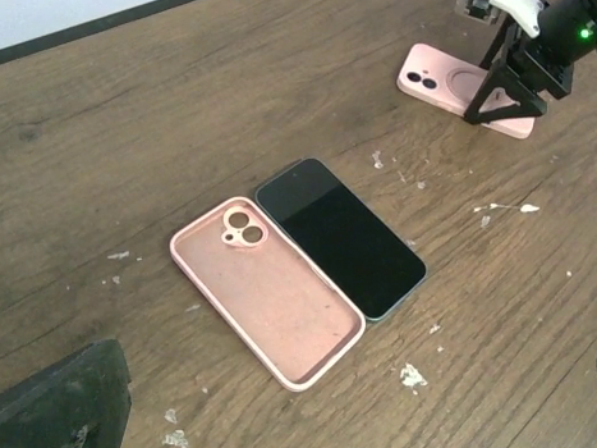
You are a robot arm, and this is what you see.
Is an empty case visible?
yes
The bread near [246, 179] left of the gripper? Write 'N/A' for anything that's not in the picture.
N/A
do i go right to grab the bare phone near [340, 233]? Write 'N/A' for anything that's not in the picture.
no
